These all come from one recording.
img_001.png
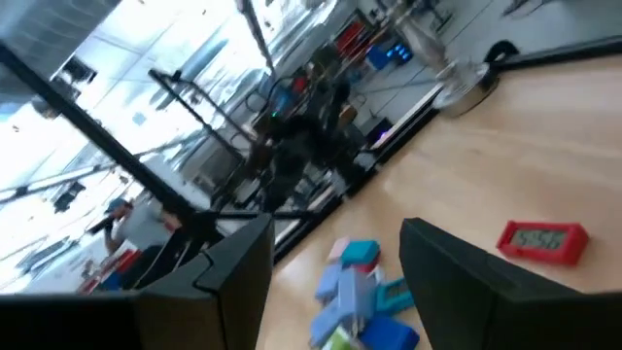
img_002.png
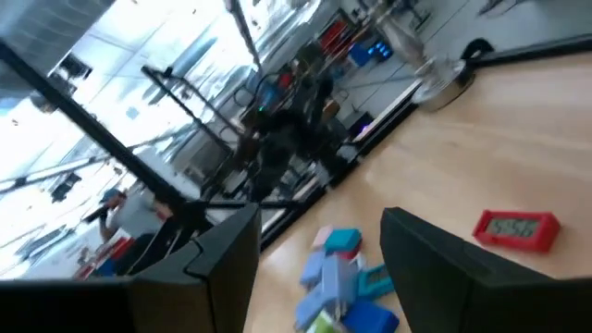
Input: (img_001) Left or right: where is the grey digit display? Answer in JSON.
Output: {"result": "right"}
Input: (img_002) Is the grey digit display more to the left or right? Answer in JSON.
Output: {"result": "right"}
